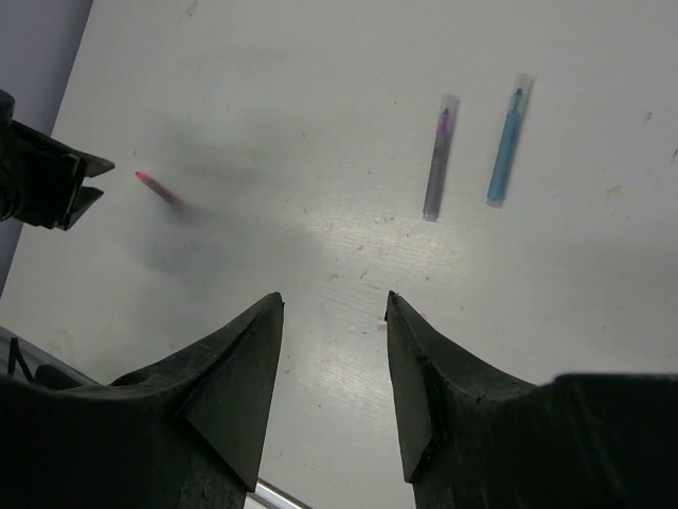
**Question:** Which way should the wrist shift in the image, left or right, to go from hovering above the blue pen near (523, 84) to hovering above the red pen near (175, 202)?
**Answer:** Left

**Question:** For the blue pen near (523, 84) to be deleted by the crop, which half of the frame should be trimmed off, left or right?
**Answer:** Right

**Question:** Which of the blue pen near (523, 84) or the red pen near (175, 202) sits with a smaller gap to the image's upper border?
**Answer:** The blue pen

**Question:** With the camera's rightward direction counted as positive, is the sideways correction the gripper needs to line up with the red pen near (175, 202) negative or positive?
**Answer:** Negative

